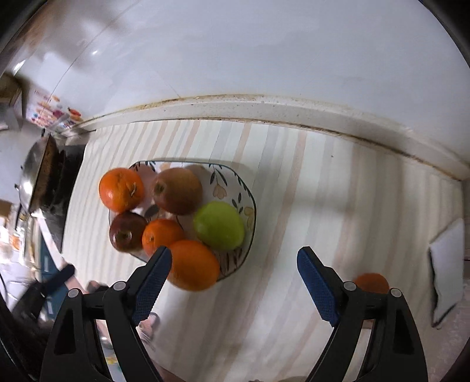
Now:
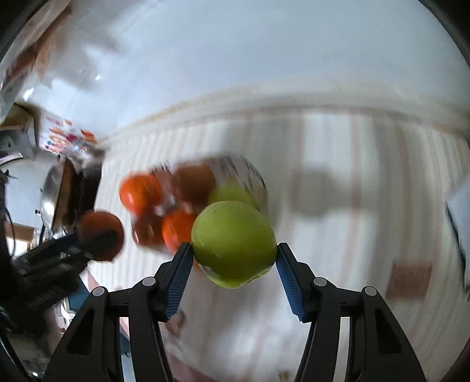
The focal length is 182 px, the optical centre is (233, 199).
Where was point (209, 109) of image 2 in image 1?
[206, 108]
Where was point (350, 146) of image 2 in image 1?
[347, 175]
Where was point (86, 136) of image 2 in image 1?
[73, 114]
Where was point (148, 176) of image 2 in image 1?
[131, 171]
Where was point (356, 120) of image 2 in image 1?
[359, 149]
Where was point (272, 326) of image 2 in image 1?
[245, 339]
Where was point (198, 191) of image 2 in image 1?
[182, 203]
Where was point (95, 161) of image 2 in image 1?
[79, 139]
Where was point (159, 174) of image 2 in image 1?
[142, 169]
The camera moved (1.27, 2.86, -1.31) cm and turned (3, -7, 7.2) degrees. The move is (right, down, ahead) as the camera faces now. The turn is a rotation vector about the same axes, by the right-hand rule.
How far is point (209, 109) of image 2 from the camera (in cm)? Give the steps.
Same point in image 1: (206, 108)
Lens distortion: too large to triangulate
Depth ≈ 28.1 cm
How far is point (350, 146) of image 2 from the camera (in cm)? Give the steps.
Same point in image 1: (347, 175)
Lens distortion: too large to triangulate
Depth ≈ 19.5 cm
